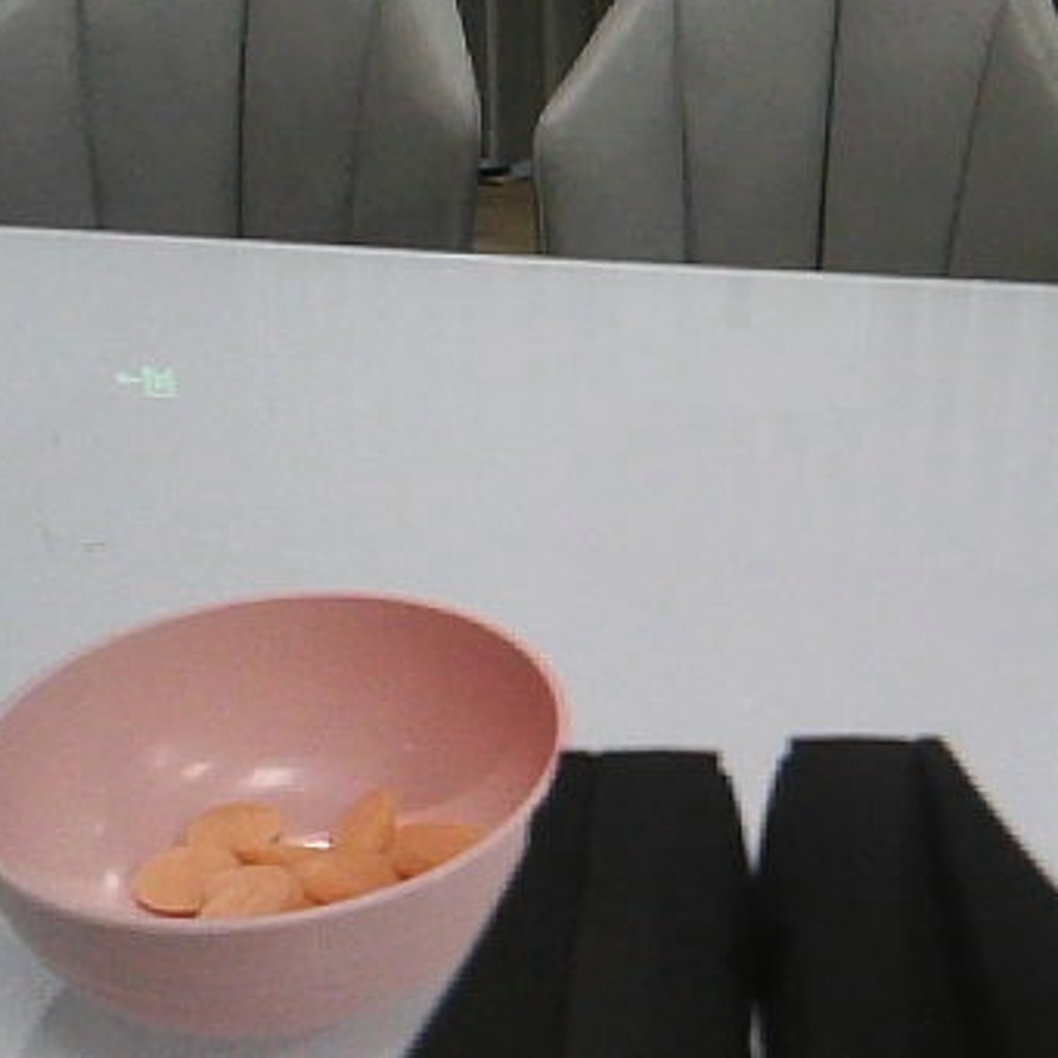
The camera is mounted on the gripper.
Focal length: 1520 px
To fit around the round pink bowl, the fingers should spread 12.9 cm.
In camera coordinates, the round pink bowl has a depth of 41.3 cm.
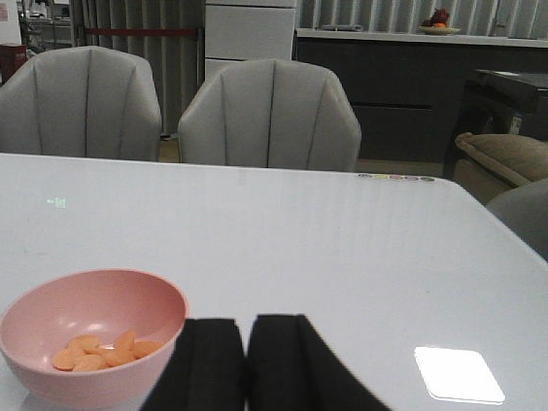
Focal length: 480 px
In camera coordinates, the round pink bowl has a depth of 41.4 cm.
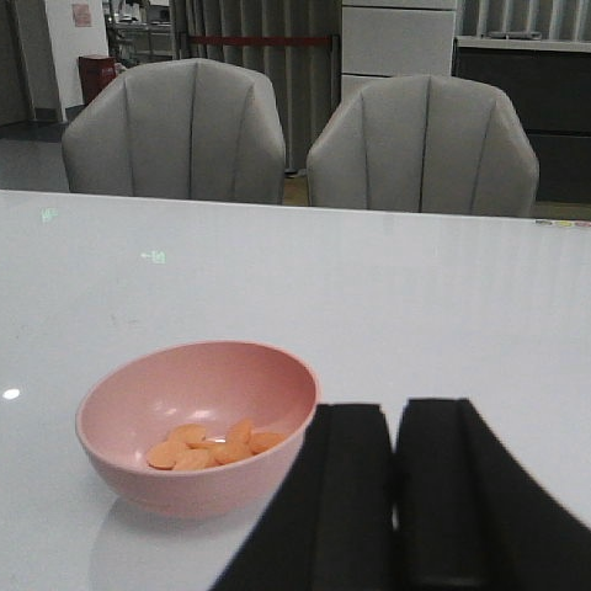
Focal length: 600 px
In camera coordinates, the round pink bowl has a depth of 41.3 cm.
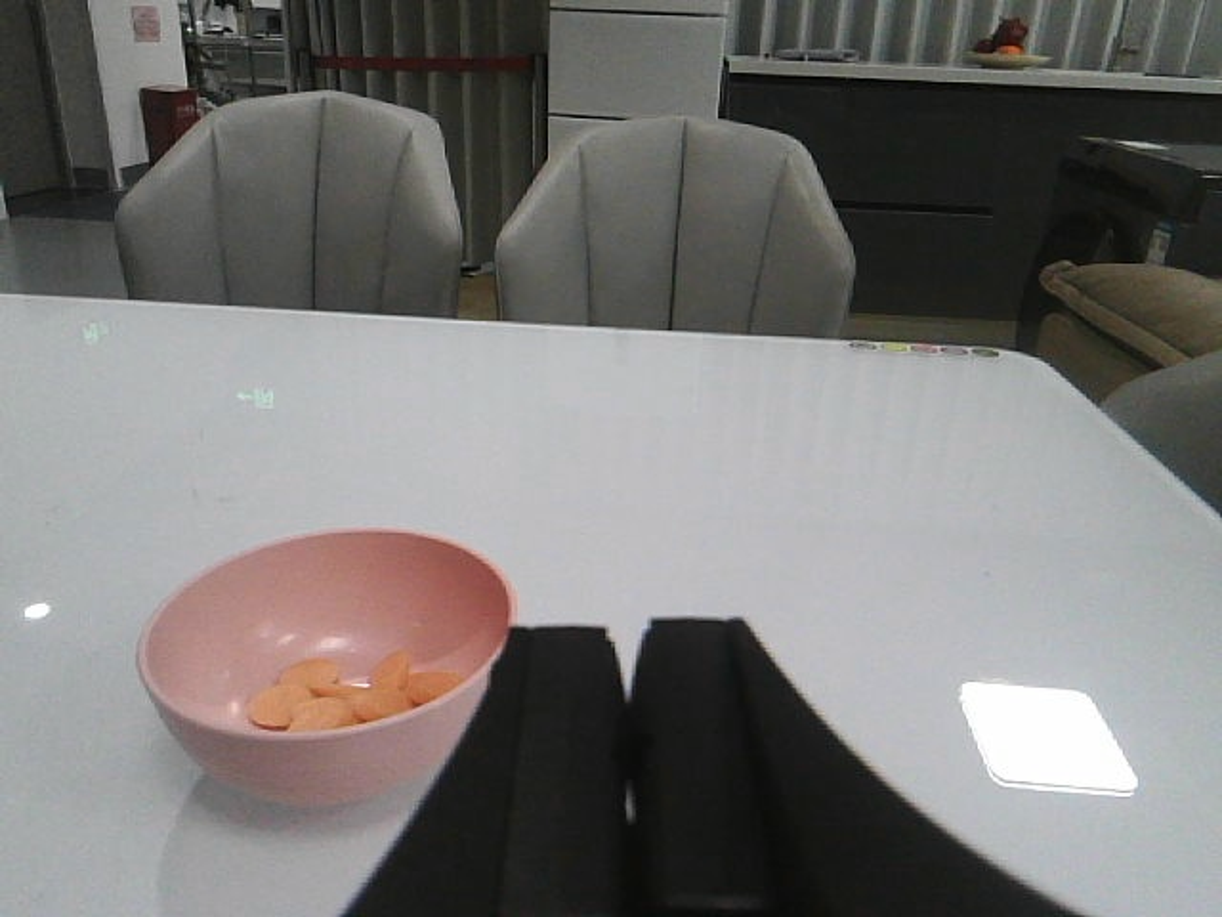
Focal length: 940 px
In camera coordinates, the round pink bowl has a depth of 41.4 cm.
